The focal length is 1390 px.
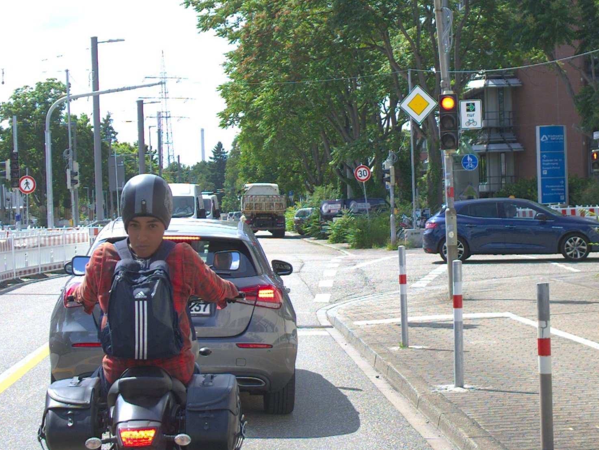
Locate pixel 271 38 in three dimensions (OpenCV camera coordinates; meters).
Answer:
(-1.10, -7.29, 54.77)

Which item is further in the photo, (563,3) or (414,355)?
(563,3)

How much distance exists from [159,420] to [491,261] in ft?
89.0

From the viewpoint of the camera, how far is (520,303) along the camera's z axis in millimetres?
19493

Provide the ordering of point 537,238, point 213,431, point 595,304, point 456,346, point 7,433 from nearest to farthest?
point 213,431
point 7,433
point 456,346
point 595,304
point 537,238

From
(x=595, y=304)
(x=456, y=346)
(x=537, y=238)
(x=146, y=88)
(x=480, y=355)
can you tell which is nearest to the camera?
(x=480, y=355)

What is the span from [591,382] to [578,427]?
217 centimetres

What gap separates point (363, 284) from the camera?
85.6 feet

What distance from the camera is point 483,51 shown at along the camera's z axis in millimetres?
60428

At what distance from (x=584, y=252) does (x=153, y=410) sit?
25.8 m

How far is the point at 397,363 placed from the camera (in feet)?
42.4

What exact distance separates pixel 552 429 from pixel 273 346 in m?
1.98

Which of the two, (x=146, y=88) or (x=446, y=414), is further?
(x=146, y=88)

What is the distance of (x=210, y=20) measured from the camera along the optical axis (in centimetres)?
7118

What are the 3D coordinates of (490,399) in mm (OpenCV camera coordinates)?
(1416, 1279, 10337)

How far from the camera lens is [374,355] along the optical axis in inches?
580

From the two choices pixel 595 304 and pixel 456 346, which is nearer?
pixel 456 346

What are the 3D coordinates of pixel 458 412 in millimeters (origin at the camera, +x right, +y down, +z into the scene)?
(1114, 1304, 9810)

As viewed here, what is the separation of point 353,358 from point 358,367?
3.49 ft

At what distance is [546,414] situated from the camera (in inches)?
379

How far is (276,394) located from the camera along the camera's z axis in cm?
983

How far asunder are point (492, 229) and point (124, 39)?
29.0m

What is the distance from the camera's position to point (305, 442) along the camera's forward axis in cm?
926
